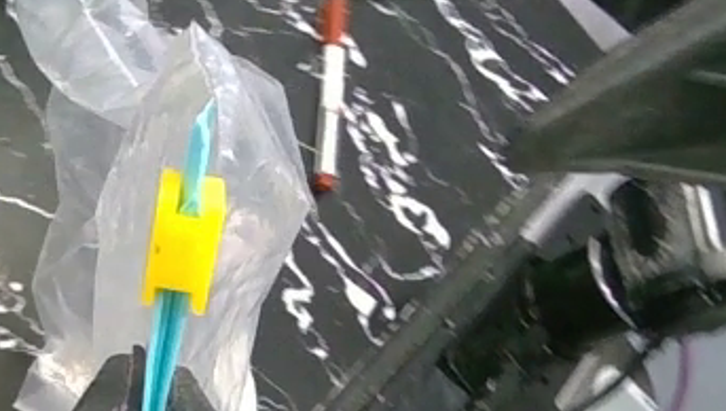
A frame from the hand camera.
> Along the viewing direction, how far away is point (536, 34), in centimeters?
72.5 cm.
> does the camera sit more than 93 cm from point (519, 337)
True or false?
False.
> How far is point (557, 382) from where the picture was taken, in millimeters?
577 mm.
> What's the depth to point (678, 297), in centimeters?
48.9 cm.
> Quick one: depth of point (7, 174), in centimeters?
42.1 cm.
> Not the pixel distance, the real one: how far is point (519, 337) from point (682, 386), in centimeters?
14.5 cm.
